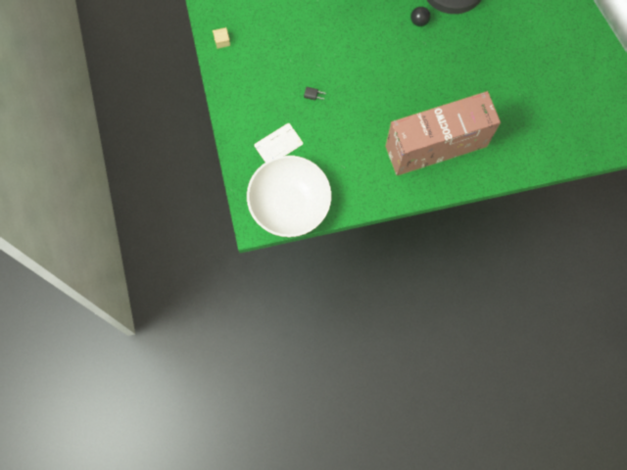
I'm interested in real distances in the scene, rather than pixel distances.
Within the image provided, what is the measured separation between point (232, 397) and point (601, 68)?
1224mm

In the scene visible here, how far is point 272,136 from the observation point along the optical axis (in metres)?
1.903

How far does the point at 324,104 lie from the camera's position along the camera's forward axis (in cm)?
192.2

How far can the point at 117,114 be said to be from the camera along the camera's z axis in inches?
102.32

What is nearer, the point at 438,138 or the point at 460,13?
the point at 438,138

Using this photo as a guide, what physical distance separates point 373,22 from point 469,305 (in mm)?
868

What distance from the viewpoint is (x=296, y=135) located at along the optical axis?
1904 mm

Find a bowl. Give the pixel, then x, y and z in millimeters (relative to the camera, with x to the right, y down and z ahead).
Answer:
[288, 196], at (-51, -79, 1869)

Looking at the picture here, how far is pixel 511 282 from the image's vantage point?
8.153ft

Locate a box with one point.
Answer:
(442, 133)

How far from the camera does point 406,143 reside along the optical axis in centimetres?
175.2

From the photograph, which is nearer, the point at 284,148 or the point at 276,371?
the point at 284,148

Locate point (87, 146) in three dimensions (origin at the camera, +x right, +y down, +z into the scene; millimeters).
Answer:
(-576, -226, 2345)

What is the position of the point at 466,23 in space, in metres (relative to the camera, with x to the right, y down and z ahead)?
(0.328, -0.454, 1.967)

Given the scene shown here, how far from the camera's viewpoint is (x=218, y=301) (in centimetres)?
247.1

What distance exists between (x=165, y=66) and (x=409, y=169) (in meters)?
1.044

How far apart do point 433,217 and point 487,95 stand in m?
0.785

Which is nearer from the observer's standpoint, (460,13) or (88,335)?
(460,13)

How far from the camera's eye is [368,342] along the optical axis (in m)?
2.446
